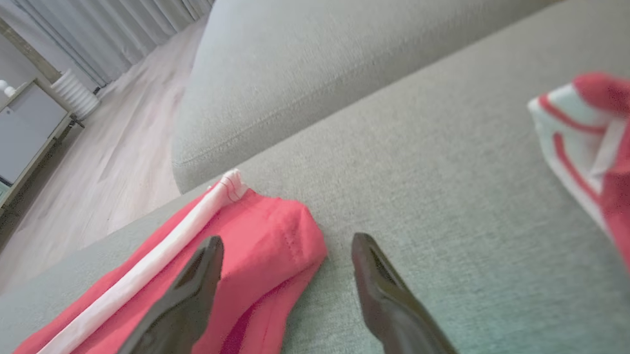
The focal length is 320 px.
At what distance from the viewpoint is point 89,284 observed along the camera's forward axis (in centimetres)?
26.0

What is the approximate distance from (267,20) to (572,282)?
57.8 cm

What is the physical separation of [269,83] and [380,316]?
40.3 cm

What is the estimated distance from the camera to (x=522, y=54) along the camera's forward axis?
0.232m

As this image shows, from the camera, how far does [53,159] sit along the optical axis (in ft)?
7.838

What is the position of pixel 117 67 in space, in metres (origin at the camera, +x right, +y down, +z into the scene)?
(-2.097, -1.176, 3.341)

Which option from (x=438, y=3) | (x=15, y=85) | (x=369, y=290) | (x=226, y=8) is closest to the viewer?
(x=369, y=290)

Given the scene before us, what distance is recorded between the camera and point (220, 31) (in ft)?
2.363

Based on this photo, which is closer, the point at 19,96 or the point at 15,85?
the point at 19,96

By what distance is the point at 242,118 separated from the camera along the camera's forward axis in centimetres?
43.6

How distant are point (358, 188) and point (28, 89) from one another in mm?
3024

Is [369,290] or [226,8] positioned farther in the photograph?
[226,8]

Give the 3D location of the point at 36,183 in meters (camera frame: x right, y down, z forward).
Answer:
(-2.104, 0.035, 2.192)

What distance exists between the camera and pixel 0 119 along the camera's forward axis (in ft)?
6.253

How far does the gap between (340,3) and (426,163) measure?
37.1 cm

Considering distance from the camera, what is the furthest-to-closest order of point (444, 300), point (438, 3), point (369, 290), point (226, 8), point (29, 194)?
point (29, 194), point (226, 8), point (438, 3), point (444, 300), point (369, 290)

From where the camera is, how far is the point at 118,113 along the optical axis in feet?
7.564

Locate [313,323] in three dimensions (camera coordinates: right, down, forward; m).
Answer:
(-0.001, 0.069, 0.143)

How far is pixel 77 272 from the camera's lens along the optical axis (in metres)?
0.294

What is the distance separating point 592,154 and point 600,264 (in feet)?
0.140

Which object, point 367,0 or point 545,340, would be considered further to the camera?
point 367,0

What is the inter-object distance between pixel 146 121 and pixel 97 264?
5.792ft

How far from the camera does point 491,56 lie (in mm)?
248
